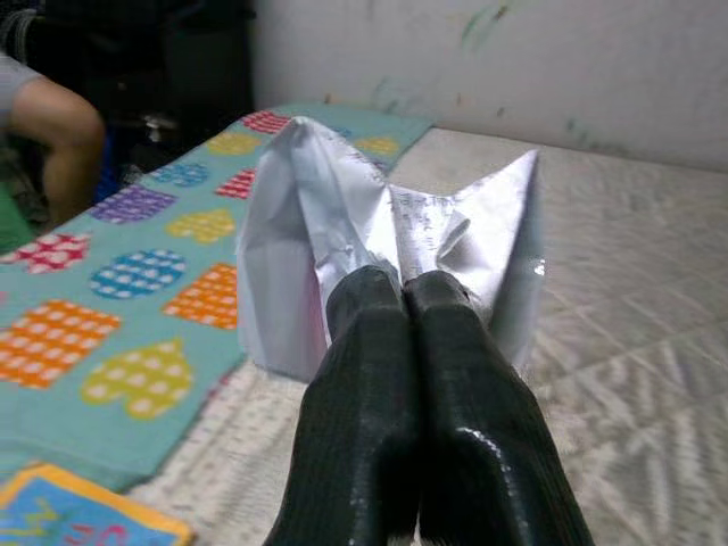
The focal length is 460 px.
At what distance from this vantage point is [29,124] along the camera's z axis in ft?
3.152

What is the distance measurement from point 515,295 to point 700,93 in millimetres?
1302

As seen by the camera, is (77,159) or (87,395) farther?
(77,159)

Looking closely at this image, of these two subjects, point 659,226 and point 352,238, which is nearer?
point 352,238

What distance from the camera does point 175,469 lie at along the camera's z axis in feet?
1.530

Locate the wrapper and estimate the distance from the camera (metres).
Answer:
[341,226], 0.127 metres

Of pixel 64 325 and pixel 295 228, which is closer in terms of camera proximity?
pixel 295 228

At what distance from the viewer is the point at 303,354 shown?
0.429 feet

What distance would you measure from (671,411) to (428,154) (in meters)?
0.793

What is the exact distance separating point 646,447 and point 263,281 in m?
0.535

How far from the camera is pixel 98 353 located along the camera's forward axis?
0.584 metres

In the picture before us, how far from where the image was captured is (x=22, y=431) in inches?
19.17

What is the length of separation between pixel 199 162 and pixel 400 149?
48.2 cm

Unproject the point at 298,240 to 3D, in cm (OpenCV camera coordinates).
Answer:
(-1.9, -0.9, 13.3)

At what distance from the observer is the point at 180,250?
781 mm

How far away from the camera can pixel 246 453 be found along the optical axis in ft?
1.582

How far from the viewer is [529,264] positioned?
126 mm

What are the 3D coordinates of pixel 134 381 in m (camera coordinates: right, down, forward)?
(-0.274, 0.130, 0.550)
